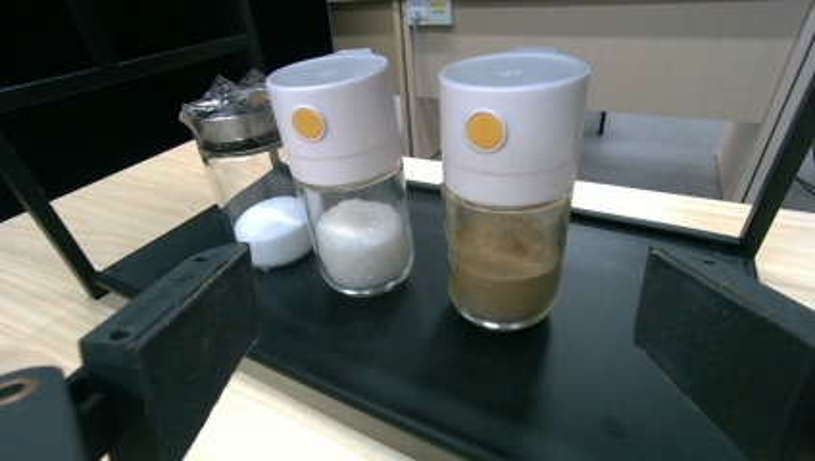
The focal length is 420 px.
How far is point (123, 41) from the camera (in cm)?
92.6
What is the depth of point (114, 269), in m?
0.296
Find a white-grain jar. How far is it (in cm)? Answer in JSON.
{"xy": [360, 239], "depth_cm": 22.4}
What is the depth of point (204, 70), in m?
1.070
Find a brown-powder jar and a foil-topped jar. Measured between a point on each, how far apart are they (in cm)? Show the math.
Brown-powder jar: pixel (508, 260), depth ≈ 18.9 cm
Foil-topped jar: pixel (260, 225), depth ≈ 26.5 cm
Offset across the image ≈ 14.0 cm
Depth offset = 26.5 - 18.9 = 7.6 cm
Total distance = √(offset across the image² + depth offset²) = √(14.0² + 7.6²) = 15.9 cm
